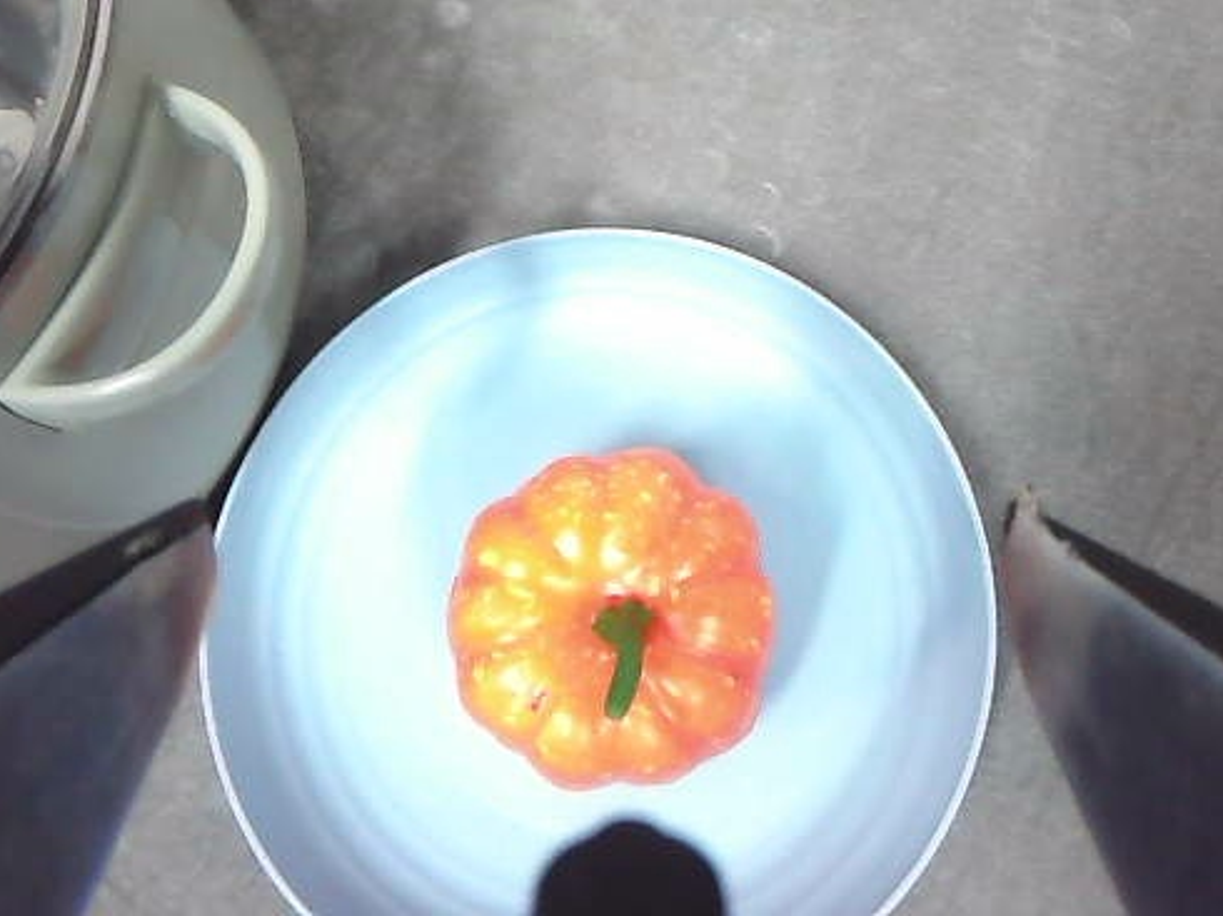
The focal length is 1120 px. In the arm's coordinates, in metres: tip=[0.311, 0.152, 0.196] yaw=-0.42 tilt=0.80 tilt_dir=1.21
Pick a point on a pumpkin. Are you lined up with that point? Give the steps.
Pumpkin: pixel (615, 612)
Where the gripper would land if lowered vertically: (634, 663)
Gap right in the picture ≈ -0.004 m
Gap up in the picture ≈ 0.010 m
Picture right, in the arm's axes = (cos(yaw), sin(yaw)) = (cos(-0.42), sin(-0.42)) = (0.913, -0.408)
Picture up, in the arm's axes = (-sin(yaw), cos(yaw)) = (0.408, 0.913)
Move = gap right * picture right + gap up * picture up = -0.004 * (0.913, -0.408) + 0.010 * (0.408, 0.913) = (0.000, 0.011) m
New position = tip + move = (0.311, 0.152) + (0.000, 0.011) = (0.311, 0.163) m
Length of the move = sqrt(0.000^2 + 0.011^2) = 0.011 m
Lined up (within 0.02 m)? 0.011 < 0.02, so yes
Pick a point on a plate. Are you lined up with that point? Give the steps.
Plate: pixel (842, 443)
Where the gripper would land if lowered vertically: (634, 663)
Gap right in the picture ≈ 0.057 m
Gap up in the picture ≈ 0.065 m
Picture right, in the arm's axes = (cos(yaw), sin(yaw)) = (cos(-0.42), sin(-0.42)) = (0.913, -0.408)
Picture up, in the arm's axes = (-sin(yaw), cos(yaw)) = (0.408, 0.913)
Move = gap right * picture right + gap up * picture up = 0.057 * (0.913, -0.408) + 0.065 * (0.408, 0.913) = (0.079, 0.036) m
New position = tip + move = (0.311, 0.152) + (0.079, 0.036) = (0.390, 0.188) m
Length of the move = sqrt(0.079^2 + 0.036^2) = 0.087 m
Lined up (within 0.02 m)? 0.087 >= 0.02, so no
